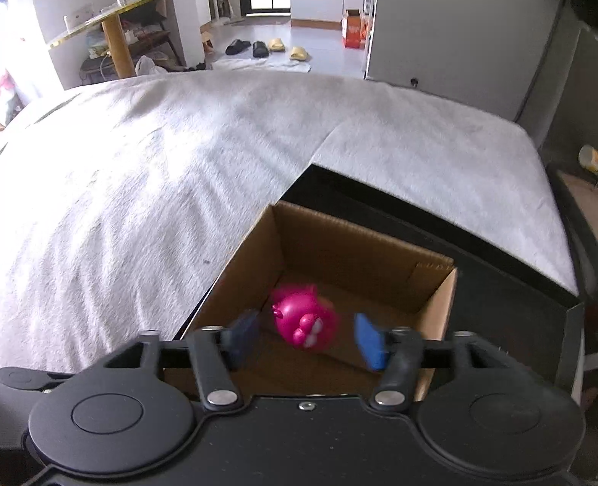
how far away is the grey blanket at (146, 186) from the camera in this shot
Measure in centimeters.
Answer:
That's 35.3cm.
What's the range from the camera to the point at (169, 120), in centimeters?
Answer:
Roughly 44.4cm from the viewpoint.
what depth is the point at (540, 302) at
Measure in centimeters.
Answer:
24.7cm or so.
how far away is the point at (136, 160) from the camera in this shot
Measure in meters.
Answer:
Around 0.388m.
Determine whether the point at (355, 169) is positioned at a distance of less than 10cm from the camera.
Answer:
no
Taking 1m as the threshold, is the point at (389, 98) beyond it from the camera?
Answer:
no
